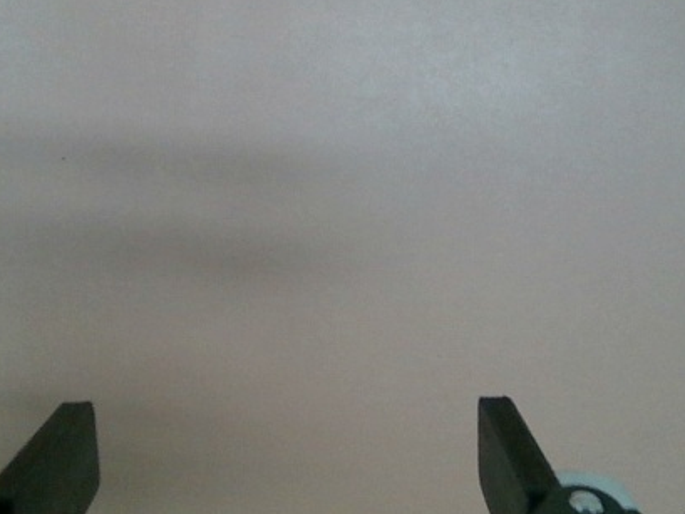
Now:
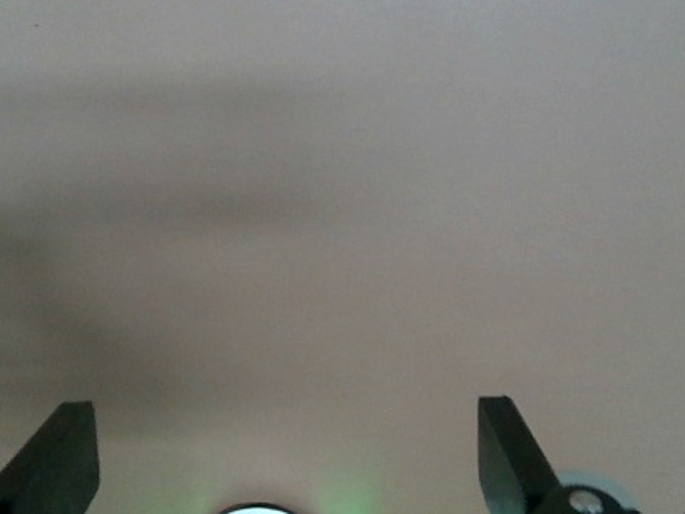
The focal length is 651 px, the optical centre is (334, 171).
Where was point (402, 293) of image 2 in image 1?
[398, 463]
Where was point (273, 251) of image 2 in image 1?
[269, 406]
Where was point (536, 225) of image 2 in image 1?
[541, 404]
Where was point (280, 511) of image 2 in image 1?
out of view
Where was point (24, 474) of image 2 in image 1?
on the gripper
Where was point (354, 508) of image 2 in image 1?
out of view
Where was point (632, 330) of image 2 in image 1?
out of view
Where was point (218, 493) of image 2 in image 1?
out of view
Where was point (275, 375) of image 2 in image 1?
out of view
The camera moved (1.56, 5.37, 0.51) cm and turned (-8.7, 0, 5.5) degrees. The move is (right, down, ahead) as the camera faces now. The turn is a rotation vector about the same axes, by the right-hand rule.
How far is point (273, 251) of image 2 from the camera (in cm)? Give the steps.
Match in image 1: (269, 406)
Lens distortion: small
With the camera's turn undone = (269, 406) rotated by (8.7, 0, -5.5) degrees = (289, 304)
Parallax in y = 304 - 251 = 53 px
Pixels from centre = 304 - 171 = 133 px
Depth = (focal length × move down - pixels from centre × move ahead) / parallax = (651 × 5.37 - 133 × 0.51) / 53 = (3495.87 - 67.83) / 53 = 3428.04 / 53 = 64.7 cm
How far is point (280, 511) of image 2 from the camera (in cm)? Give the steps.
Match in image 1: out of view, so can't triangulate
Estimated depth ≈ 71.5 cm
